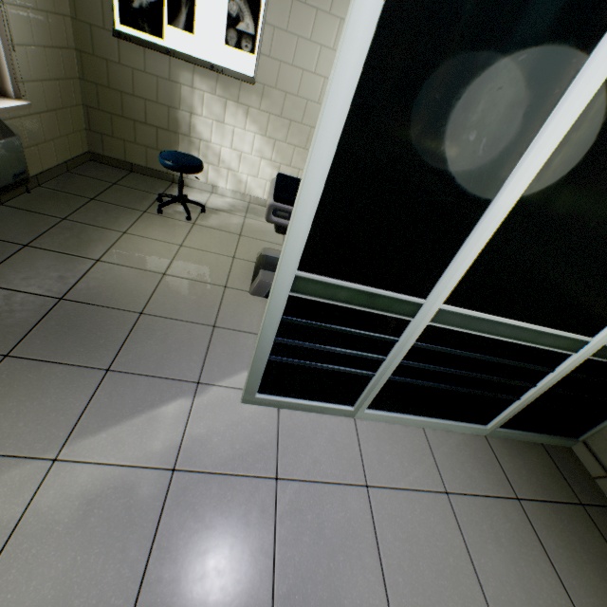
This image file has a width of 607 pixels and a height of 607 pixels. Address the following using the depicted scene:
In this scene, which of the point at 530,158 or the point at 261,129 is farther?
the point at 261,129

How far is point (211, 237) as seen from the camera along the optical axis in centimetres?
318

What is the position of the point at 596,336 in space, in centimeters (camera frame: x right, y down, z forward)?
(153, 17, 159)

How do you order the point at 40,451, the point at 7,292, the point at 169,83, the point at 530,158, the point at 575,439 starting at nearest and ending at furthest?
the point at 530,158
the point at 40,451
the point at 7,292
the point at 575,439
the point at 169,83

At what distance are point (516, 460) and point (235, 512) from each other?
1893 mm

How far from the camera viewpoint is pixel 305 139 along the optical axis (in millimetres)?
3725

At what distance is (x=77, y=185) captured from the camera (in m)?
3.22

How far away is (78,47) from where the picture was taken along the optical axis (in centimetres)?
312

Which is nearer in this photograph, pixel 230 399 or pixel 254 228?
pixel 230 399

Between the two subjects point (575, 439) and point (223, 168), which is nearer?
point (575, 439)

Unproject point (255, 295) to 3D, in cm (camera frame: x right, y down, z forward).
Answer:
(-42, -7, 263)

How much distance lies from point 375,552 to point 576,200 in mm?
1714

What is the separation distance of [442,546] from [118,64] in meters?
4.90

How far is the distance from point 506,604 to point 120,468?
1891mm

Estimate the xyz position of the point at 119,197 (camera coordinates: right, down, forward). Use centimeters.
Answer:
(-199, -114, 327)

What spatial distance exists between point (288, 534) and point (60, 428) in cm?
118

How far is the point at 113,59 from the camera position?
319 centimetres

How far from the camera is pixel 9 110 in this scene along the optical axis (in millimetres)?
2389

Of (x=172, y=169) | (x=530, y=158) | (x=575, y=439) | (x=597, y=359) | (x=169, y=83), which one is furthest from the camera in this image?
(x=169, y=83)

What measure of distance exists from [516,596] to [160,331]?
239 centimetres

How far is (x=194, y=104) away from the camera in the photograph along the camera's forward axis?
136 inches

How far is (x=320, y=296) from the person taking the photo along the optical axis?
1.36 meters

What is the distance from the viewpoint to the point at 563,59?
87cm
